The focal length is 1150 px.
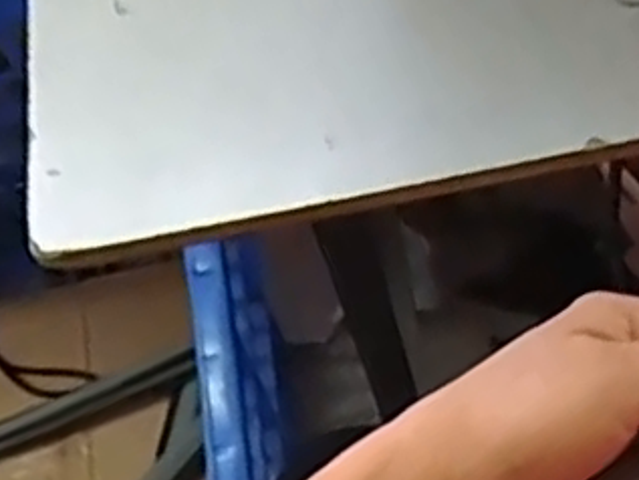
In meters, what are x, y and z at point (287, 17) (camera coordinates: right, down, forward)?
(-0.012, -0.092, 0.481)

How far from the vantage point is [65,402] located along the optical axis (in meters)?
1.14

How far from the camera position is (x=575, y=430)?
29.3 cm

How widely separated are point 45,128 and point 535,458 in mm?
258

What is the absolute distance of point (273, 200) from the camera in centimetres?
43.9

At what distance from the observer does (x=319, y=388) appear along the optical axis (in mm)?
1115

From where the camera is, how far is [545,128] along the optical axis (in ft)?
1.41

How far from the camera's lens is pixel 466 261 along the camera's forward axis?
3.731 feet

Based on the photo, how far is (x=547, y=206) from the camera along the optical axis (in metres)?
1.08

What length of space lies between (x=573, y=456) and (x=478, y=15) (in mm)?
220

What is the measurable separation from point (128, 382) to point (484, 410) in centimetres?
85.8

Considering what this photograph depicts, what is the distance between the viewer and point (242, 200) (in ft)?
1.45

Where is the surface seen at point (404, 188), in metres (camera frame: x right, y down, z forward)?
(0.032, -0.019, 0.431)

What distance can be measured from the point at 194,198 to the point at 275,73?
2.46 inches

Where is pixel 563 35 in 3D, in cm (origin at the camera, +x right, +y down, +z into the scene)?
(9.7, -8.2, 44.8)

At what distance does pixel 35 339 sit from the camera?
1.17m
